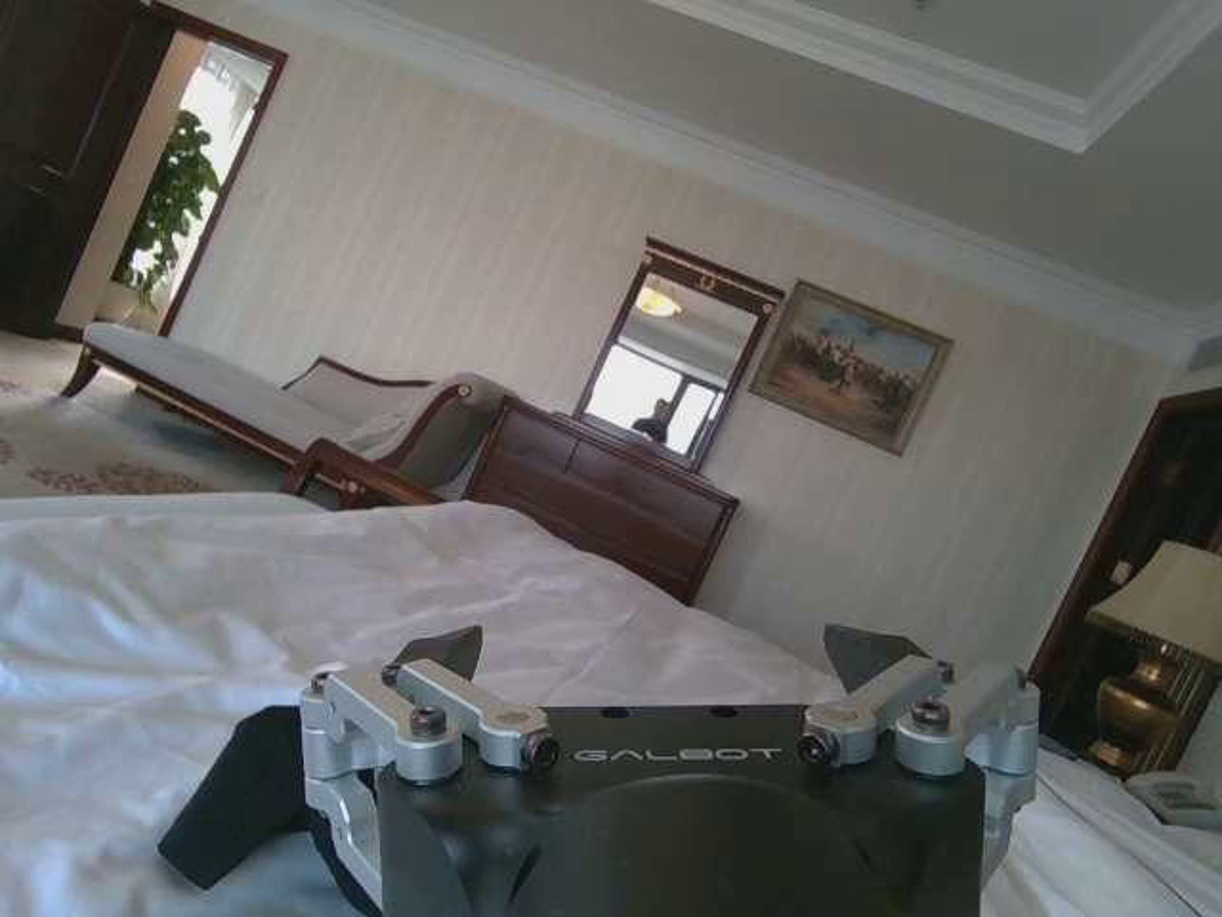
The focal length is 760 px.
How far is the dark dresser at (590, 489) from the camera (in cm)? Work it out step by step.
Actual size: about 110.8 cm
Opposite edges: (489, 440), (714, 549)
Size in the image = sqrt((714 - 489)^2 + (549 - 440)^2) = 250 px
Distance = focal length * actual size / size in the image = 760 * 110.8 / 250 = 336.8 cm
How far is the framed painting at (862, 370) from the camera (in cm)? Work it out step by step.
Actual size: about 77.3 cm
Opposite edges: (776, 334), (927, 398)
Size in the image = sqrt((927 - 776)^2 + (398 - 334)^2) = 164 px
Distance = focal length * actual size / size in the image = 760 * 77.3 / 164 = 358.2 cm
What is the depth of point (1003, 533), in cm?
349.5
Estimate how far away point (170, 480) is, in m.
2.93
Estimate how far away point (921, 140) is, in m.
2.94
